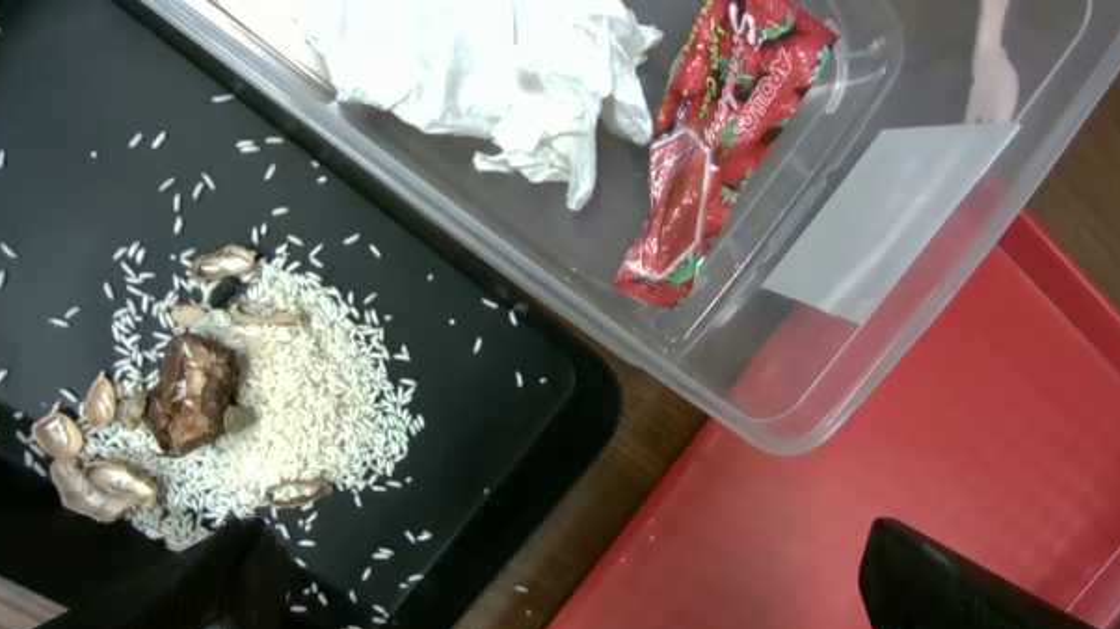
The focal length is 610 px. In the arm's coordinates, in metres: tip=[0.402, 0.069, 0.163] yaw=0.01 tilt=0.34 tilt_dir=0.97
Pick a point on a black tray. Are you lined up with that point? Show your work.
Black tray: pixel (480, 373)
Spot straight below the gripper: (487, 340)
Offset right in the picture ≈ -0.003 m
Offset up in the picture ≈ -0.015 m
Picture right, in the arm's axes = (cos(yaw), sin(yaw)) = (cos(0.01), sin(0.01)) = (1.000, 0.010)
Picture up, in the arm's axes = (-sin(yaw), cos(yaw)) = (-0.010, 1.000)
Move = offset right · picture right + offset up · picture up = -0.003 · (1.000, 0.010) + (-0.015) · (-0.010, 1.000) = (-0.003, -0.015) m
Goal = tip + move = (0.402, 0.069) + (-0.003, -0.015) = (0.399, 0.054) m
Distance to move = √((-0.003)² + (-0.015)²) = 0.015 m
Lined up (within 0.02 m)? 0.015 < 0.02, so yes
